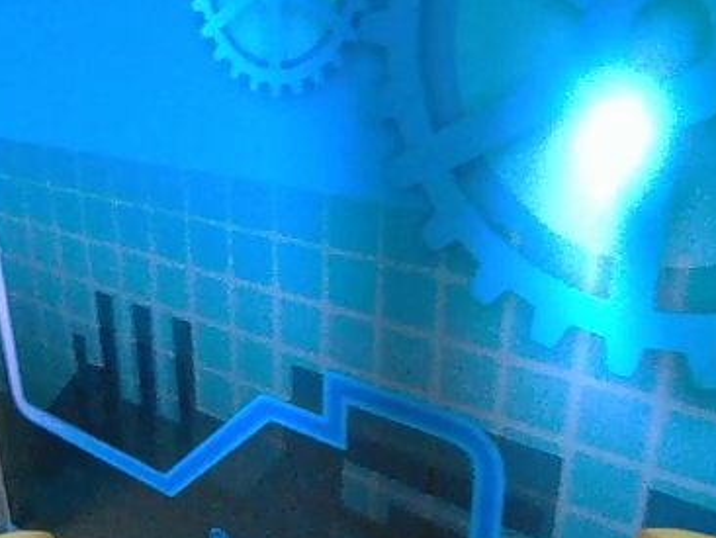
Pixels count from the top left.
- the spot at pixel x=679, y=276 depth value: 32.2 cm
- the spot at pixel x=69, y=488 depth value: 67.9 cm
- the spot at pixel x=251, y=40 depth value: 42.5 cm
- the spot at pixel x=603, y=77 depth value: 32.0 cm
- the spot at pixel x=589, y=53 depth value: 32.1 cm
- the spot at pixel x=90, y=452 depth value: 64.2 cm
